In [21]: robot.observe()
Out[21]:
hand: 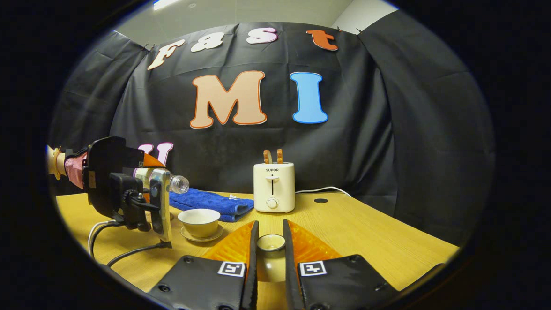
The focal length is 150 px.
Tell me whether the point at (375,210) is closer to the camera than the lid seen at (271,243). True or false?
false
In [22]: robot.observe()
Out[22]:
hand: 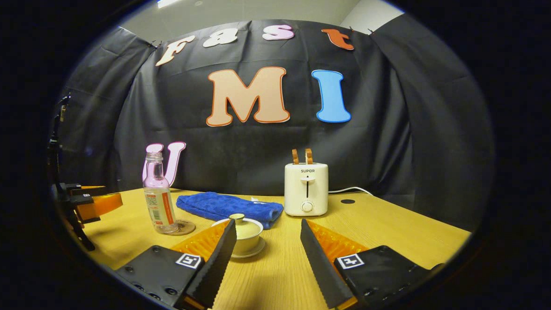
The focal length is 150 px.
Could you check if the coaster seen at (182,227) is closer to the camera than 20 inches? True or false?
true
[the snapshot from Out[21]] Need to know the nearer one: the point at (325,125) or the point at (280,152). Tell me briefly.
It looks like the point at (280,152) is nearer.
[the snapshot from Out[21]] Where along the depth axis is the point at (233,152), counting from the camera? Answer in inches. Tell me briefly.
Close to 27.5 inches.
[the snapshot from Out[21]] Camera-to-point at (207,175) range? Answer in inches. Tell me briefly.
It's about 28.3 inches away.
